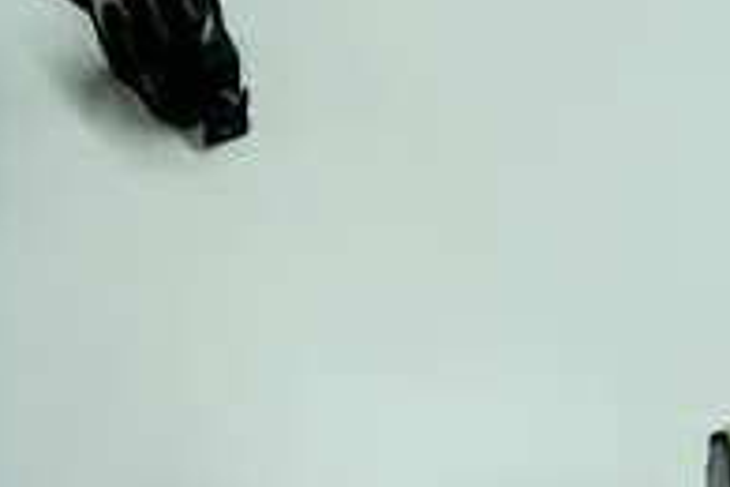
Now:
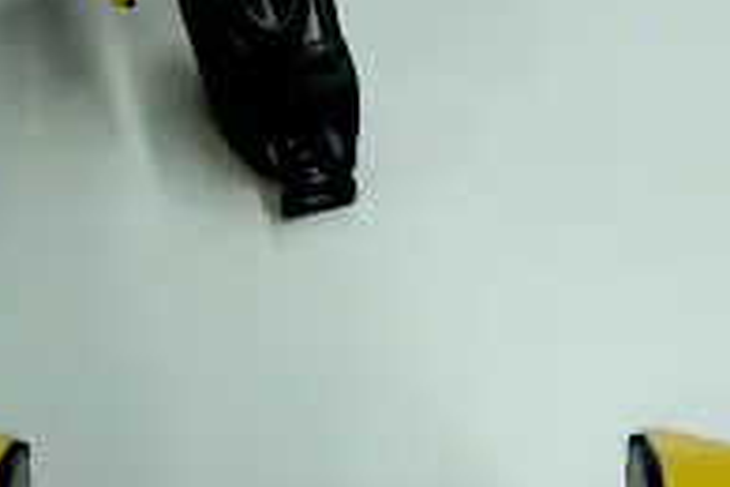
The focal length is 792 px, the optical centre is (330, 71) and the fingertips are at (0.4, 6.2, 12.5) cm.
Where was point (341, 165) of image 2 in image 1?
[238, 109]
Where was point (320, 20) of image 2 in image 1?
[212, 16]
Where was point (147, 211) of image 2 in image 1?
[103, 163]
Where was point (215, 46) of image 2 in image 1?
[144, 39]
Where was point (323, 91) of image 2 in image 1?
[216, 63]
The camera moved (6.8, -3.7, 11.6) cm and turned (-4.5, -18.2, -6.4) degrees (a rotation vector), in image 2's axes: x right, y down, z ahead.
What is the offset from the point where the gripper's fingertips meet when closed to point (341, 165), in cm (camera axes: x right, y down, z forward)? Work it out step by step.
In image 1: (238, 109)
Lens distortion: small
Without the rotation = (238, 109) rotated by (4.5, 18.2, 6.4) degrees = (492, 50)
Parallax in x = 492 - 341 = 151 px
Pixels from centre = 492 - 330 = 162 px
Depth = (focal length * move right - pixels from centre * move ahead) / parallax = (792 * 6.8 - 162 * 11.6) / 151 = (5385.6 - 1879.2) / 151 = 3506.4 / 151 = 23.2 cm
Right of the camera = (x - centre x) * depth / focal length = (341 - 330) * 23.2 / 792 = 0.3 cm
Down from the camera = (y - centre y) * depth / focal length = (165 - 71) * 23.2 / 792 = 2.8 cm
Offset = (right, down, depth) - fingertips = (0.3, 2.8, 23.2) - (0.4, 6.2, 12.5) = (-0.1, -3.4, 10.7) cm
Between the fingers? no
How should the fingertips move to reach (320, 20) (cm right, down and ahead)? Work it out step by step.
In image 1: (212, 16)
Lens distortion: small
Without the rotation = (212, 16) rotated by (4.5, 18.2, 6.4) degrees = (476, -47)
Parallax in x = 476 - 320 = 156 px
Pixels from centre = 476 - 330 = 146 px
Depth = (focal length * move right - pixels from centre * move ahead) / parallax = (792 * 6.8 - 146 * 11.6) / 156 = (5385.6 - 1693.6) / 156 = 3692 / 156 = 23.7 cm
Right of the camera = (x - centre x) * depth / focal length = (320 - 330) * 23.7 / 792 = -0.3 cm
Down from the camera = (y - centre y) * depth / focal length = (20 - 71) * 23.7 / 792 = -1.5 cm
Offset = (right, down, depth) - fingertips = (-0.3, -1.5, 23.7) - (0.4, 6.2, 12.5) = (-0.7, -7.7, 11.2) cm
Between the fingers? no
